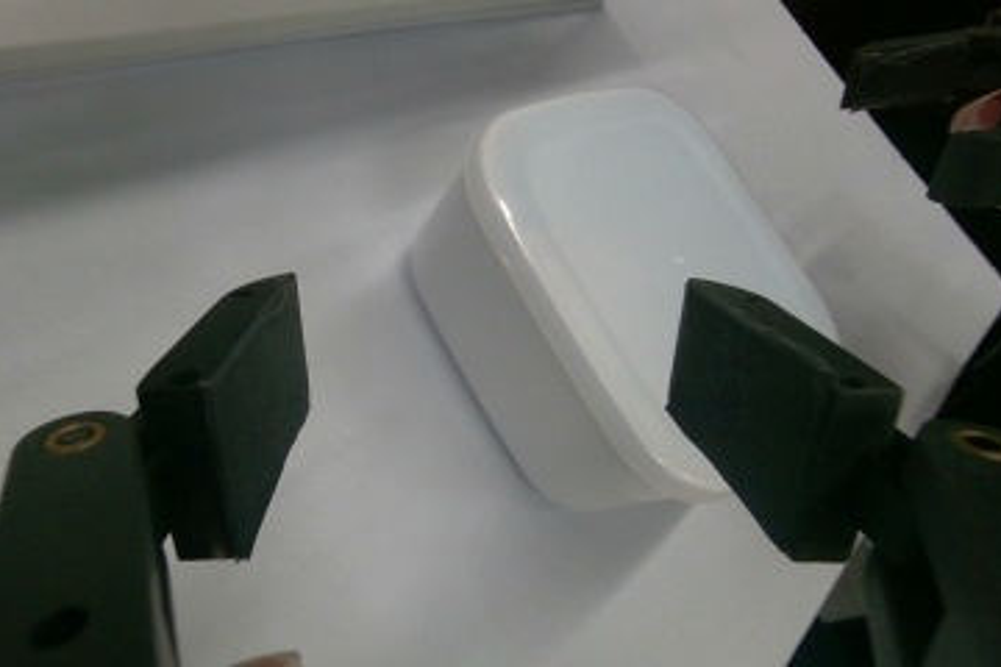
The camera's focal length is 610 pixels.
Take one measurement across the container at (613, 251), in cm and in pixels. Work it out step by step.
Physical size ≈ 12.2 cm
Opposite edges: (475, 399), (758, 206)
Size in the image = √((758 − 475)² + (399 − 206)²) = 343 px
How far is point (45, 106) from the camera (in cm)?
18.1
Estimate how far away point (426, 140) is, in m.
0.247
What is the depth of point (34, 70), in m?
0.177
